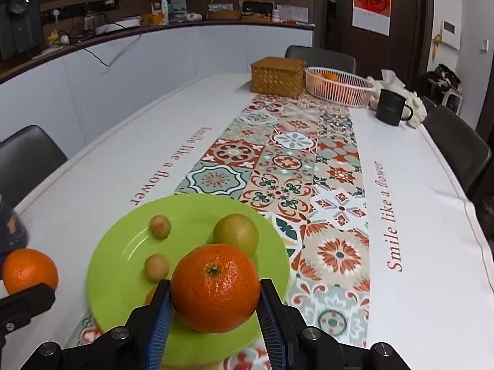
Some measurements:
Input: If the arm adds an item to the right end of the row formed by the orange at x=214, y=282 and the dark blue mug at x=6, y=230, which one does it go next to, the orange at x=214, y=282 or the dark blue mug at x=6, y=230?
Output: the orange
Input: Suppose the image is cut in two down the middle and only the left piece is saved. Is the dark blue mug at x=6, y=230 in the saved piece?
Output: yes
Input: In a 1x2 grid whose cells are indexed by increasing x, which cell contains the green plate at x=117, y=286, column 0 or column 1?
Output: column 0
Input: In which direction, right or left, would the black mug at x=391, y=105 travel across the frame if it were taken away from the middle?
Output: right
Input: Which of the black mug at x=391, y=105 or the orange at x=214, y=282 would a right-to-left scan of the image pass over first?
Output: the black mug
